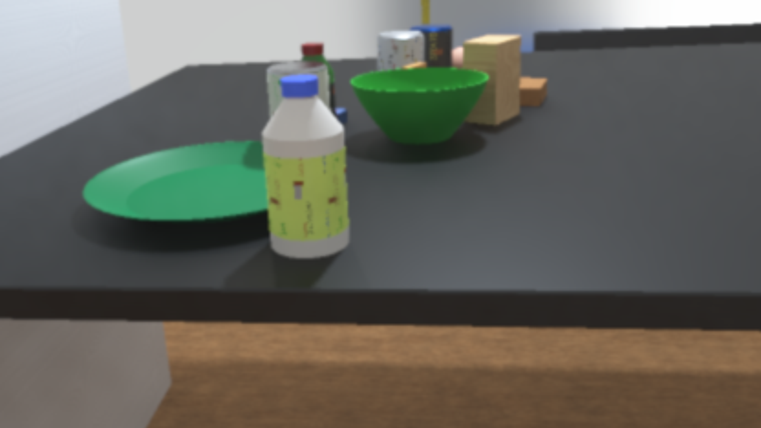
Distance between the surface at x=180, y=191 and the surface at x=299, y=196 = 0.227m
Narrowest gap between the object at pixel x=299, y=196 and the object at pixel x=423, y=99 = 0.247m
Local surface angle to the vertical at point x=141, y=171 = 66°
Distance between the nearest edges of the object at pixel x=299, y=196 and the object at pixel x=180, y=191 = 0.008m
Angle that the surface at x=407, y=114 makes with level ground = 59°
